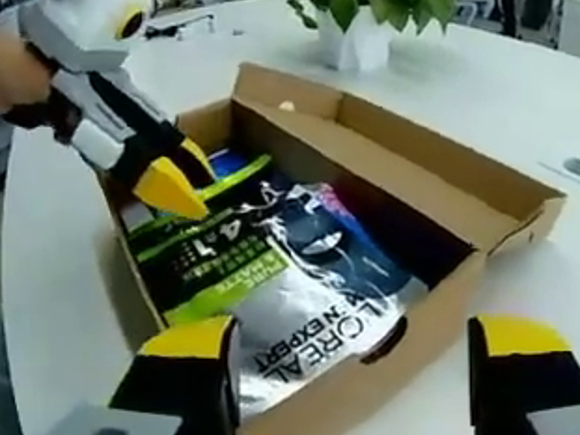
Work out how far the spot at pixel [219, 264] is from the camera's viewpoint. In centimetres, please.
The depth is 22.6 cm.
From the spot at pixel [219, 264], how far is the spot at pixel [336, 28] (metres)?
Looks like 0.561 m.
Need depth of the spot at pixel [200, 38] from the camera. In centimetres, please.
Around 103.1 cm.
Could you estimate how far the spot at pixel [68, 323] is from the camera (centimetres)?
I'd estimate 28.3 cm.
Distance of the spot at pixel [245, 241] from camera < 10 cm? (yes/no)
no
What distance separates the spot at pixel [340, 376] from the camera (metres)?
0.152 m from the camera.
